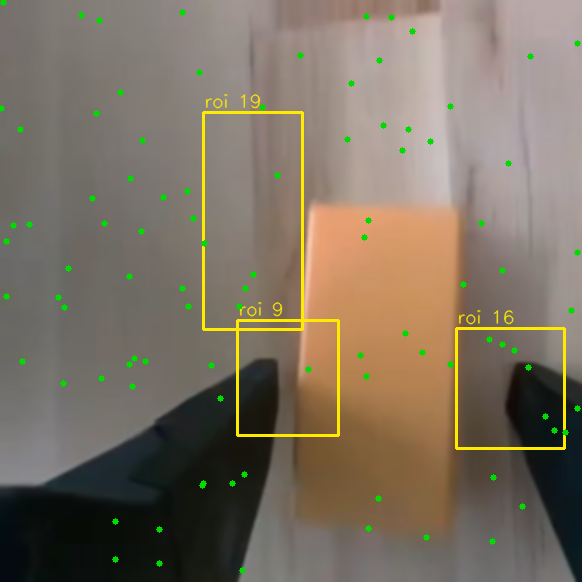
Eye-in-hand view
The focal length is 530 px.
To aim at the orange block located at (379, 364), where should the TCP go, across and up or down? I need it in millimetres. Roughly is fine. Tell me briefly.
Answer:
Roughly 7 mm to the left and 14 mm up.
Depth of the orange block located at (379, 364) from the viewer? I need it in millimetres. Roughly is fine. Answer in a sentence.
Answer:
It's roughly 88 mm from the lens.
